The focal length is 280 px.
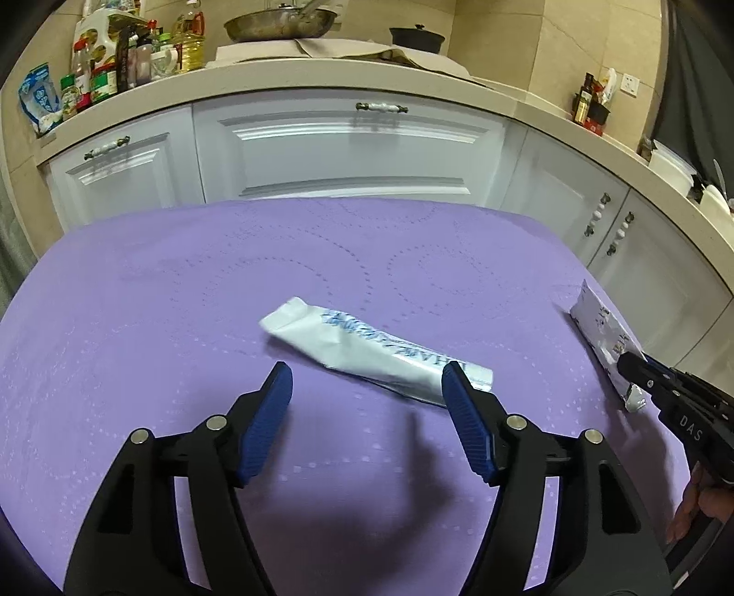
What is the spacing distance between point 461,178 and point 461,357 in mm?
720

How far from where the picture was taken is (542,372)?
17.9cm

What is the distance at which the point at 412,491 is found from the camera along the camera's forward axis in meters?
0.121

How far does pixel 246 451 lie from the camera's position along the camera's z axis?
0.067 metres

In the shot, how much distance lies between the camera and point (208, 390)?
0.474ft

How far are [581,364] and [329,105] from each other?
0.603 m

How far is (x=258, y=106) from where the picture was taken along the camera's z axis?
434mm

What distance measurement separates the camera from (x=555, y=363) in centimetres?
18.4

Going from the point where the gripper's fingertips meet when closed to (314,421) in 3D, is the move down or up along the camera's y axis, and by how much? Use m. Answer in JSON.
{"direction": "down", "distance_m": 0.034}

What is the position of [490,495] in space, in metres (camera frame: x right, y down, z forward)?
(0.067, 0.110, 0.118)

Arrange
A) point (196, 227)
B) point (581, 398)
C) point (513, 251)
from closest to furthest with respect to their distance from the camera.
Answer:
point (581, 398) → point (196, 227) → point (513, 251)

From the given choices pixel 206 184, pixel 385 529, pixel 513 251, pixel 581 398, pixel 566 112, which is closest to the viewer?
pixel 385 529

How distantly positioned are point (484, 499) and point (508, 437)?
8.5cm

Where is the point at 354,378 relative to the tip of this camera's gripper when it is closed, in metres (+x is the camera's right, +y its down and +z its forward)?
(-0.009, 0.014, 0.035)

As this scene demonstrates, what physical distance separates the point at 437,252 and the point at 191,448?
0.251m

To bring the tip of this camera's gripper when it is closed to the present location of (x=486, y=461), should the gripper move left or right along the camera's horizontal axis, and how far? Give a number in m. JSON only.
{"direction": "right", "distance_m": 0.034}

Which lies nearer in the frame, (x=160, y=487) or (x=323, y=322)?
(x=160, y=487)

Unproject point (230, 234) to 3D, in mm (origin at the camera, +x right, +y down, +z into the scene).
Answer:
(-137, -62, 254)

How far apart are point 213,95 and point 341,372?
54.5 centimetres

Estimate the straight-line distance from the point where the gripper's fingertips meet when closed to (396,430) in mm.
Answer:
45

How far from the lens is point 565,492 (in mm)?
54

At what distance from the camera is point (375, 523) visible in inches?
4.19

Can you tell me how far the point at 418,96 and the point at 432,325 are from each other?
22.84 inches

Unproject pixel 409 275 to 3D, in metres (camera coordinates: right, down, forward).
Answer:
(0.035, -0.018, 0.238)

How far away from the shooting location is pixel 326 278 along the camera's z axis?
22.4cm

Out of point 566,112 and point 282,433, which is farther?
point 566,112

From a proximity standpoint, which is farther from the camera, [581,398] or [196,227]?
[196,227]
